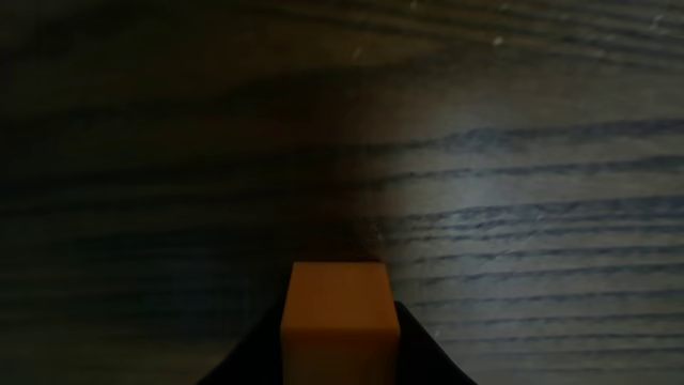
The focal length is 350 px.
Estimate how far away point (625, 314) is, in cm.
10.8
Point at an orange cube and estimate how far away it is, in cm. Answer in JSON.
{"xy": [340, 322], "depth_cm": 7.6}
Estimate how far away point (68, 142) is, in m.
0.08
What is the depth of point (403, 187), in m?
0.09
